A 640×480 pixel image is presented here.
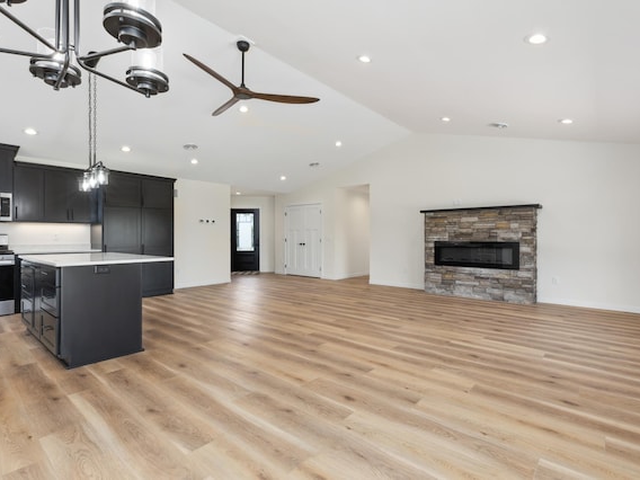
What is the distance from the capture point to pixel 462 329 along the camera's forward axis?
14.2ft

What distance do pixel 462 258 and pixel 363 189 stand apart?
12.7 ft

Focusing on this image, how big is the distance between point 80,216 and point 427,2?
6.45 meters

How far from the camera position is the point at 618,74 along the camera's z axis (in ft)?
9.08

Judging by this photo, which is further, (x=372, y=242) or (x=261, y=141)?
(x=372, y=242)

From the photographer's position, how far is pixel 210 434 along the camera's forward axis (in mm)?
2145

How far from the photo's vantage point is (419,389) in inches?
106

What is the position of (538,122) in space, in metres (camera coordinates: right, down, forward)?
(2.96, -1.60, 4.67)

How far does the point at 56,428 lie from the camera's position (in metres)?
2.25

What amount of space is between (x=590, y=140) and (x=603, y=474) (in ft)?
17.2

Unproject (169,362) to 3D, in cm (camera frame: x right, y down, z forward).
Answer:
(-139, 114, 336)

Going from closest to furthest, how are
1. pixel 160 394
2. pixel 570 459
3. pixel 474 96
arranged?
pixel 570 459 < pixel 160 394 < pixel 474 96

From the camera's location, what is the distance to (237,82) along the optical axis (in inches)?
184

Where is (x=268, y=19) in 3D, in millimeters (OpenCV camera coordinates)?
(-455, -1977, 3202)

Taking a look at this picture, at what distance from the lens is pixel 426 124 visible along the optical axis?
20.0 feet

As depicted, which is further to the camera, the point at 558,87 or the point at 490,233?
the point at 490,233

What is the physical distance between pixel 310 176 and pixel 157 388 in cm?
709

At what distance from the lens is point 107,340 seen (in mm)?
3507

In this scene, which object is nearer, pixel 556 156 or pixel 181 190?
pixel 556 156

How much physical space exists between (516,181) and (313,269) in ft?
18.1

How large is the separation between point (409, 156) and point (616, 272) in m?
4.30

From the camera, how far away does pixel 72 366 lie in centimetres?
327

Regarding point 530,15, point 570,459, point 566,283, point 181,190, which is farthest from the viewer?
point 181,190
